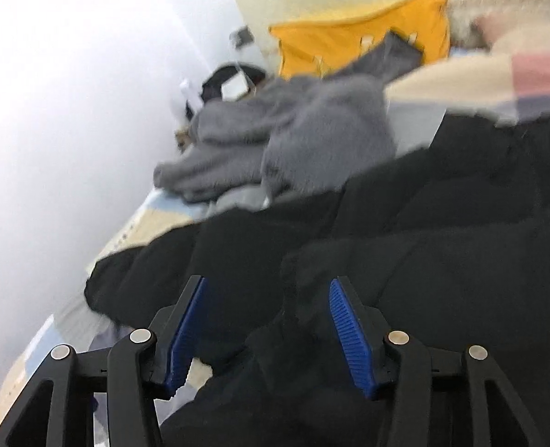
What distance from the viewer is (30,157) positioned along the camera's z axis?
777mm

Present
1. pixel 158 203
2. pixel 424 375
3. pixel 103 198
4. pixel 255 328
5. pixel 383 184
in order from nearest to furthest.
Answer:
pixel 424 375
pixel 255 328
pixel 383 184
pixel 158 203
pixel 103 198

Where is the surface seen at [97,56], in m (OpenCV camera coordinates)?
(-0.795, -0.745, 0.925)

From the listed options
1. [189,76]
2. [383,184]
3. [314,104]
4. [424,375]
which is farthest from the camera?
[189,76]

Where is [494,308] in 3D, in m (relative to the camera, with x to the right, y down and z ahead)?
(0.125, 0.050, 0.120)

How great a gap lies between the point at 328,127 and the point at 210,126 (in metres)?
0.37

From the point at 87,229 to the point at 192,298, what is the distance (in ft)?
3.88

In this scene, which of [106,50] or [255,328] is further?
[106,50]

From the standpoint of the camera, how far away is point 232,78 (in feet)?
3.91

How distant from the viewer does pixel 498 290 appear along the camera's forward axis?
125 mm

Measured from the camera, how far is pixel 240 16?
104.9cm

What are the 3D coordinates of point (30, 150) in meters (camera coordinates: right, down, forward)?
(-0.955, -0.273, 0.773)

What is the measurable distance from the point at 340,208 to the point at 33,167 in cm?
114.2

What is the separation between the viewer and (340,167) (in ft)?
1.18

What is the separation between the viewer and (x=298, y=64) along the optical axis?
846 millimetres

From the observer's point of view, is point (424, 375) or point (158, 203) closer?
point (424, 375)

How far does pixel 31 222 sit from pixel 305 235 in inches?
43.59

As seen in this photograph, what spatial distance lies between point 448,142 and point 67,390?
1.134ft

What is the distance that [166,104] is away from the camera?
123.7cm

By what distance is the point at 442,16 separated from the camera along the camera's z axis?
1.707 ft

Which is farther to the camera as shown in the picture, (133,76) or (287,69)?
(133,76)

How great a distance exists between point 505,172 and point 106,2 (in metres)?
1.60

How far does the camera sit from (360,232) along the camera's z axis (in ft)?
0.88
